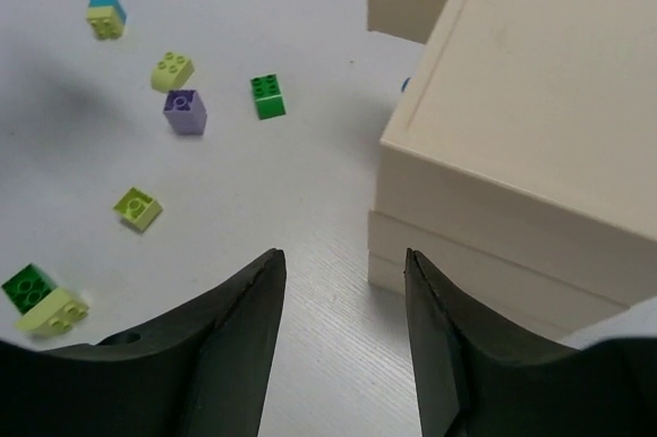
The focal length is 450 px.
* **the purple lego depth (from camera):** 475mm
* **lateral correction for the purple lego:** left
